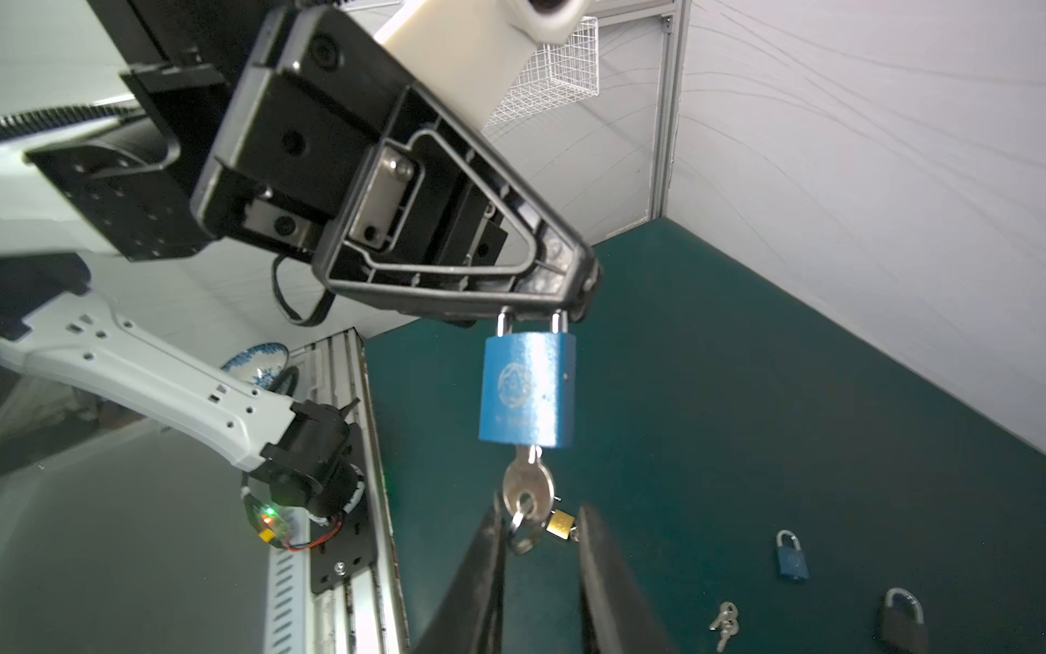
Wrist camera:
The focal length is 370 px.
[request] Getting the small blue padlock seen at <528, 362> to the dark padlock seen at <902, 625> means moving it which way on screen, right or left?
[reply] right
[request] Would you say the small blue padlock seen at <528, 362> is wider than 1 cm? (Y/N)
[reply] Y
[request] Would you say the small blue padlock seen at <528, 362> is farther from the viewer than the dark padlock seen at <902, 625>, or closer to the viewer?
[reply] closer
